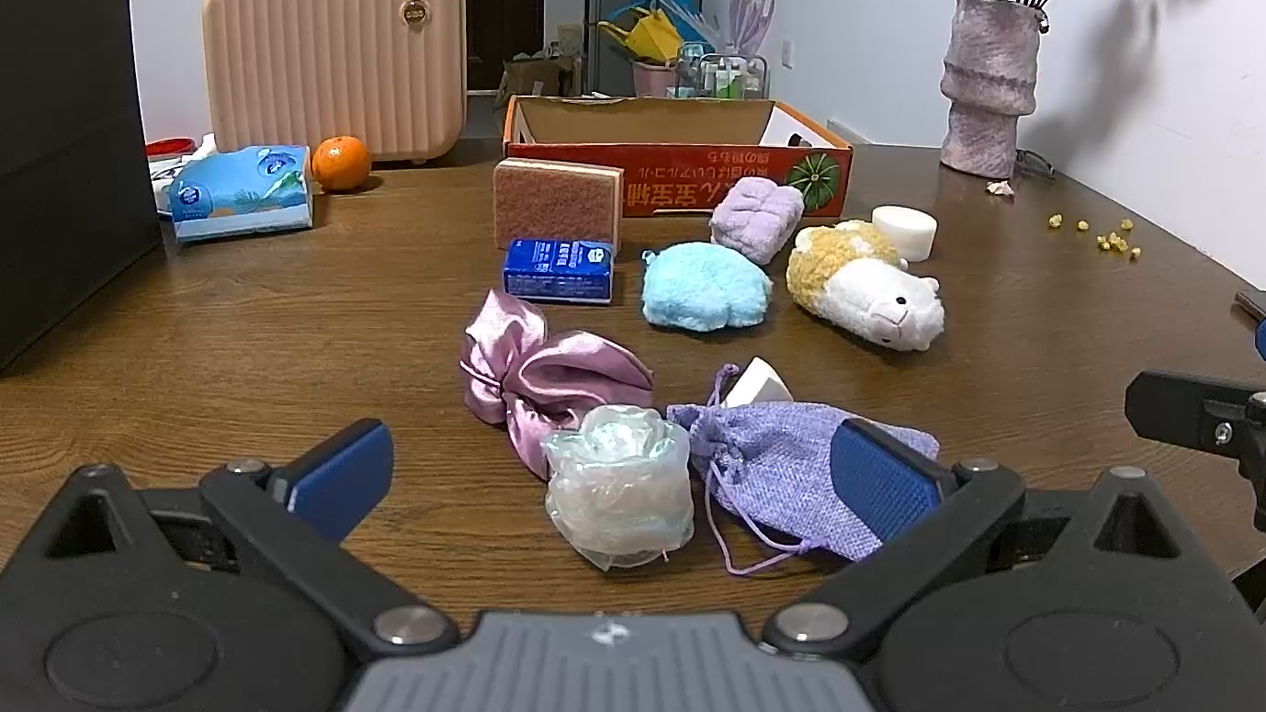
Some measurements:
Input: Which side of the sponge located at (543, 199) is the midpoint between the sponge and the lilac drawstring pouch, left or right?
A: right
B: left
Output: A
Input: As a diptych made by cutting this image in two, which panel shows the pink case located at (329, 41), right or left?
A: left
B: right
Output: A
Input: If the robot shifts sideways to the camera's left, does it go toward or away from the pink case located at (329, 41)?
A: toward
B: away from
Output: A
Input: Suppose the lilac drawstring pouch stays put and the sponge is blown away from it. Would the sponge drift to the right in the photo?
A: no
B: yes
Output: A
